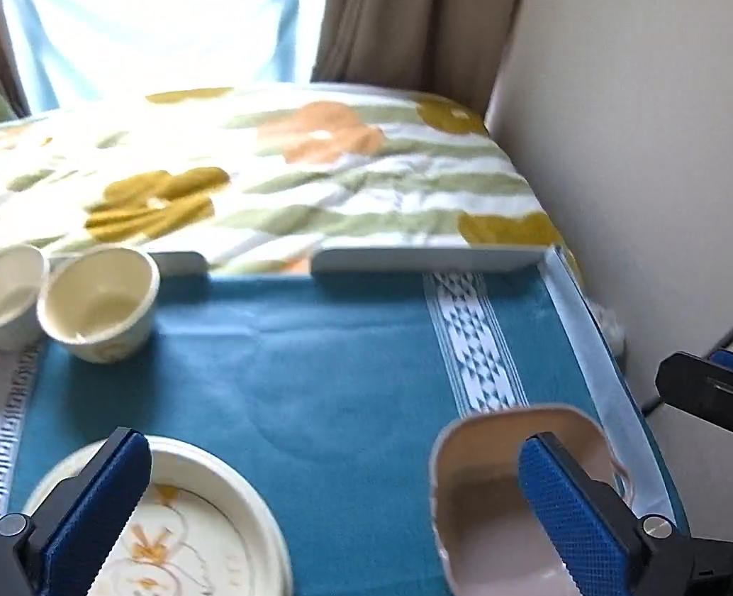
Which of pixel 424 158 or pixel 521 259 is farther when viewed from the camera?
pixel 424 158

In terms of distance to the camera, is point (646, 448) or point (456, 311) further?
point (456, 311)

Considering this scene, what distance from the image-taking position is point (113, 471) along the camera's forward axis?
0.084 metres

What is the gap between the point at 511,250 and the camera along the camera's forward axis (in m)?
0.441

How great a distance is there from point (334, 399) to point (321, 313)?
89mm

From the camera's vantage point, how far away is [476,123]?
1124 mm

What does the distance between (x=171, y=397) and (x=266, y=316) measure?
11.6 cm

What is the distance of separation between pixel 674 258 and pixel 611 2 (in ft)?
1.686

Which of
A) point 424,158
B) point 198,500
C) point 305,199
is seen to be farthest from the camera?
point 424,158

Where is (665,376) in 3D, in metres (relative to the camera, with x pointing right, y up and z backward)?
(0.101, -0.025, -0.120)

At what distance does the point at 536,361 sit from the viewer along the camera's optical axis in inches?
15.34

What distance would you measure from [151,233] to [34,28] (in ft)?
3.508

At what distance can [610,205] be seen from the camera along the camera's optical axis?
78.8cm

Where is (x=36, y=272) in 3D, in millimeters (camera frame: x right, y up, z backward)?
(-336, 29, -354)

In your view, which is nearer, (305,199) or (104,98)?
(305,199)

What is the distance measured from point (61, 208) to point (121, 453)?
0.879 meters

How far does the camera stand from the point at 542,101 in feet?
3.215

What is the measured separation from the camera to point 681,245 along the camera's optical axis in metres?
0.594

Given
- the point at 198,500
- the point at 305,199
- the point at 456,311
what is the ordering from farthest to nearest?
1. the point at 305,199
2. the point at 456,311
3. the point at 198,500

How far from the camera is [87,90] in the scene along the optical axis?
113.4cm

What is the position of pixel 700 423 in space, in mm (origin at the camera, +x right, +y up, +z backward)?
(562, -201, -550)

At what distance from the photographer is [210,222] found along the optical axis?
73.9 cm

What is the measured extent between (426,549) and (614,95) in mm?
850
